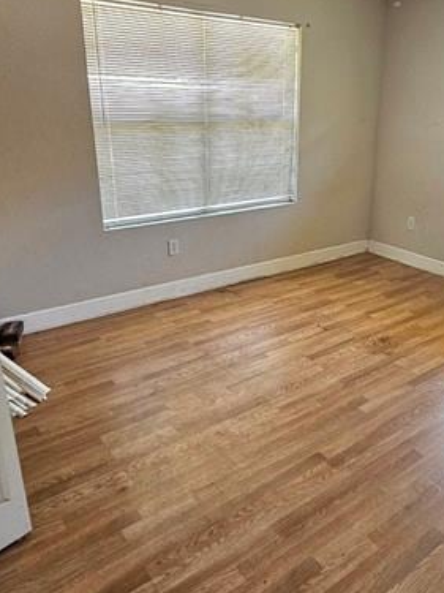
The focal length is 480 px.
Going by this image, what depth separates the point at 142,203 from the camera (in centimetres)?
355

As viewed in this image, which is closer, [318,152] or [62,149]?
[62,149]

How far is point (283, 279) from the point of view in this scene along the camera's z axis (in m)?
4.25

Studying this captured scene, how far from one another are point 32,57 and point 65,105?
0.30m

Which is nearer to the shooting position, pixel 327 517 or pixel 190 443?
pixel 327 517

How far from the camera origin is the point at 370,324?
332 centimetres

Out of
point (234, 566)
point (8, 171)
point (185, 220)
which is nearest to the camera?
point (234, 566)

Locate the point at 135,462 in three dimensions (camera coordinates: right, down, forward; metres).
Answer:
(-0.36, 0.72, 2.22)

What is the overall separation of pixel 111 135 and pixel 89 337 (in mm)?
1361

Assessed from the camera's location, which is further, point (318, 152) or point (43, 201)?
point (318, 152)

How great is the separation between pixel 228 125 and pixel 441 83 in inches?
76.4

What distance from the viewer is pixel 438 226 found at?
13.6ft

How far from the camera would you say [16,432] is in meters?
2.48

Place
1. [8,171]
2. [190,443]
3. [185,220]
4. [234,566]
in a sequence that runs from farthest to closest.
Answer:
[185,220] → [8,171] → [190,443] → [234,566]

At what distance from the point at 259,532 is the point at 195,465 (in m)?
0.45

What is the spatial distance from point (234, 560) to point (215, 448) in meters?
0.58

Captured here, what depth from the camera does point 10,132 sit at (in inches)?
118

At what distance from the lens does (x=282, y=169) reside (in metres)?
4.11

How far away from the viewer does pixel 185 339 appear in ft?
10.7

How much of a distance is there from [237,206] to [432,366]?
203 cm

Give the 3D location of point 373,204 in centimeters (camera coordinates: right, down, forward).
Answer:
(161, -97, 476)

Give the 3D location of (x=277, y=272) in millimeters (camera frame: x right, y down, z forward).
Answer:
(542, -232, 4364)

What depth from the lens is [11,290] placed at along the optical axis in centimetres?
331
